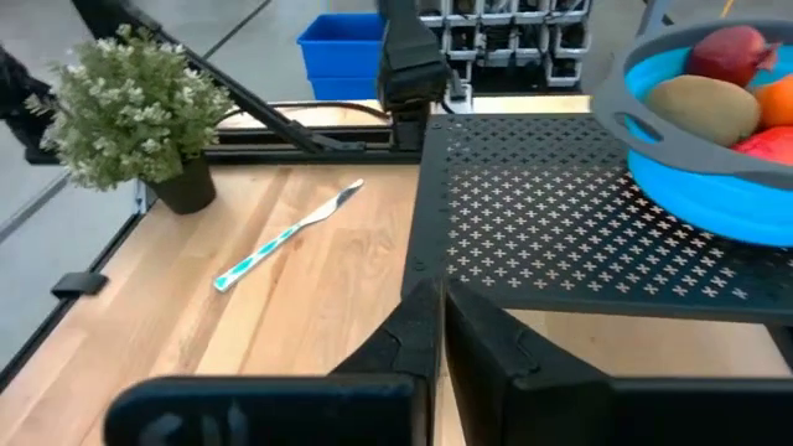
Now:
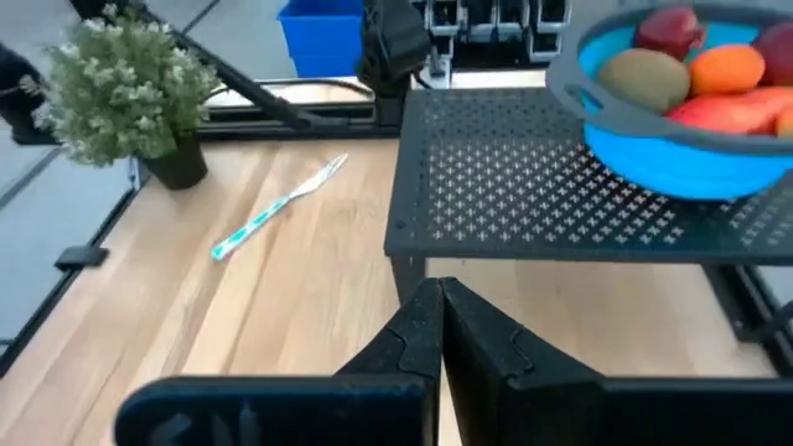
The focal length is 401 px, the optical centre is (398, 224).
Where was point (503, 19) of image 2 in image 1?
[522, 44]
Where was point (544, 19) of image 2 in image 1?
[563, 45]
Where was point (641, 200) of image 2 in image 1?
[699, 244]
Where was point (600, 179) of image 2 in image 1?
[648, 217]
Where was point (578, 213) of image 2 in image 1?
[625, 257]
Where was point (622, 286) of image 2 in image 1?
[667, 336]
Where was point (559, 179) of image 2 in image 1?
[600, 216]
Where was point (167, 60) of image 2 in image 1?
[178, 80]
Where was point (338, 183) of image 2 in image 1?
[352, 211]
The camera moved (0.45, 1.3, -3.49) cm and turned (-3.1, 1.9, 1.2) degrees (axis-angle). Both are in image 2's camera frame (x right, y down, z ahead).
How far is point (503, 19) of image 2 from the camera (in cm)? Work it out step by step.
Same point in image 1: (522, 44)
Lens distortion: small
Without the rotation = (522, 44) rotated by (3.1, -1.9, -1.2) degrees = (507, 17)
Shift in x = 507 - 503 = 4 px, too small to triangulate
Depth ~ 204.9 cm
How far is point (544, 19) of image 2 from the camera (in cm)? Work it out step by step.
Same point in image 1: (563, 45)
Lens distortion: small
Without the rotation = (563, 45) rotated by (3.1, -1.9, -1.2) degrees = (548, 17)
Shift in x = 548 - 544 = 4 px, too small to triangulate
Depth ~ 199.5 cm
